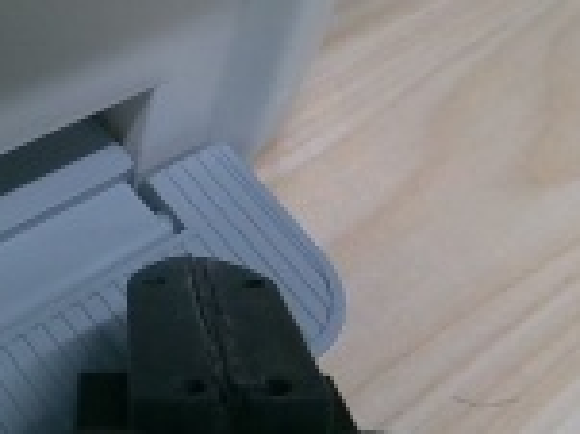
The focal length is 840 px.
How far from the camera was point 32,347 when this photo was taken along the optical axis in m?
0.109

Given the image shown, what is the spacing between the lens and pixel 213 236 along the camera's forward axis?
0.129 m

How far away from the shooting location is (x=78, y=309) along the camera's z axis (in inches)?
4.51

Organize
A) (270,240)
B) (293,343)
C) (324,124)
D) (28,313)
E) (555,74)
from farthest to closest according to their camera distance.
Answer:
(555,74)
(324,124)
(270,240)
(28,313)
(293,343)

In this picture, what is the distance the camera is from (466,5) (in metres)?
0.219

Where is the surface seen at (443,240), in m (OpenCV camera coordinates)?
(0.027, 0.005, 0.161)

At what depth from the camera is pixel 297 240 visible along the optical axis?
134mm

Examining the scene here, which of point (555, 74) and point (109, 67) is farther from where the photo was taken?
point (555, 74)

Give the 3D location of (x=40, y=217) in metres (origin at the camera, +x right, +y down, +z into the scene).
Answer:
(-0.037, 0.000, 0.119)

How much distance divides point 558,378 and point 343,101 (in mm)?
71

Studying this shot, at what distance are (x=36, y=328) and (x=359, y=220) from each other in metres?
0.069

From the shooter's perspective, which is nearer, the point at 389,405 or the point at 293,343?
the point at 293,343

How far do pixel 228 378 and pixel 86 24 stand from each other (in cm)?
4.3

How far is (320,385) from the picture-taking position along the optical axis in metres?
0.080

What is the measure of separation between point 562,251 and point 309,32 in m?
0.066

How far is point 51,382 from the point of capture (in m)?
0.107

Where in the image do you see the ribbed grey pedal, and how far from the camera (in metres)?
[78, 339], 0.112 metres

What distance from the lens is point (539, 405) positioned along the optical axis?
141 mm
